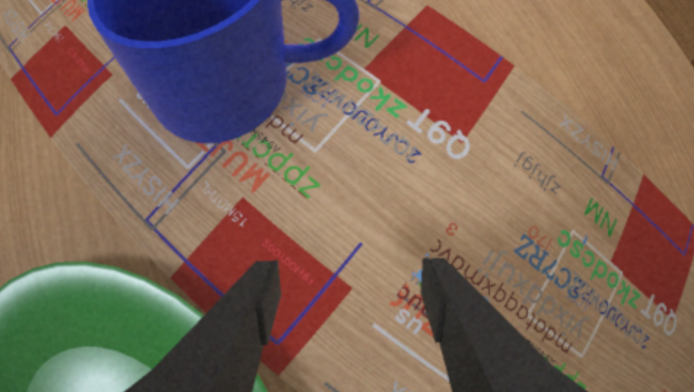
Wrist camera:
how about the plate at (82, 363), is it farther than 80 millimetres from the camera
Yes
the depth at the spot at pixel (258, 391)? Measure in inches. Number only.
6.3
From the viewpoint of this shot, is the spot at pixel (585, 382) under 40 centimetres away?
Yes
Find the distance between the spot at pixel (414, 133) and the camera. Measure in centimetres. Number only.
22.3
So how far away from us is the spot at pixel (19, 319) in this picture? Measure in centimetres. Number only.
16.1
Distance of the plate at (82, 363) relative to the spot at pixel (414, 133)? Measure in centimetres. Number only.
21.9
